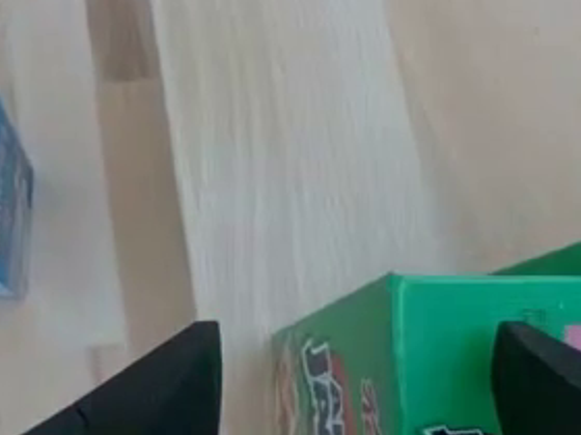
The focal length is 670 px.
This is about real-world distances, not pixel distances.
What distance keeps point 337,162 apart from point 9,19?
0.804ft

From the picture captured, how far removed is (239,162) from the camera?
23.4 cm

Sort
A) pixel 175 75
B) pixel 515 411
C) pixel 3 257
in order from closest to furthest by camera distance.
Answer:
pixel 515 411 < pixel 175 75 < pixel 3 257

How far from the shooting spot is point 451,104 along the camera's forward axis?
0.841 feet

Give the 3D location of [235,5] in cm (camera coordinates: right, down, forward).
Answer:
(-2.0, -7.8, 24.9)

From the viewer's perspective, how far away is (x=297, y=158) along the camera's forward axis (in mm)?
239

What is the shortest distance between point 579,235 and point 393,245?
0.07 metres

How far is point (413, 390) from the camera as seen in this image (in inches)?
4.07

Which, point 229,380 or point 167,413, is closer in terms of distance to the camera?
point 167,413

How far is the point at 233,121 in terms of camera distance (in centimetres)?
23.7

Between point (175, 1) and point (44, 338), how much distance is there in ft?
0.63

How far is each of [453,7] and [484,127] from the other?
0.168 feet

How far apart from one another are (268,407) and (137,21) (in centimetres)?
27.1

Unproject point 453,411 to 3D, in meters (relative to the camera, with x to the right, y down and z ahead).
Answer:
(0.026, 0.030, 0.104)

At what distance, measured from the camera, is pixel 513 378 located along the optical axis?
3.76 inches

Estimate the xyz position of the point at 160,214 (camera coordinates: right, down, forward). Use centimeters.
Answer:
(-7.2, -0.1, 37.4)

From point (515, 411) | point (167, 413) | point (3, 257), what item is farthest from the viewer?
point (3, 257)

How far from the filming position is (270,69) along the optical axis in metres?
0.25

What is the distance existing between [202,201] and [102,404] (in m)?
0.16

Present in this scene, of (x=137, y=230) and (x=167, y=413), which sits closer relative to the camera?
(x=167, y=413)

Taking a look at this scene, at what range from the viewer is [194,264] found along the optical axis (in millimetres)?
222

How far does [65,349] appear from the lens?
1.133ft

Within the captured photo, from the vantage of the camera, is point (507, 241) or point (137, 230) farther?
point (137, 230)
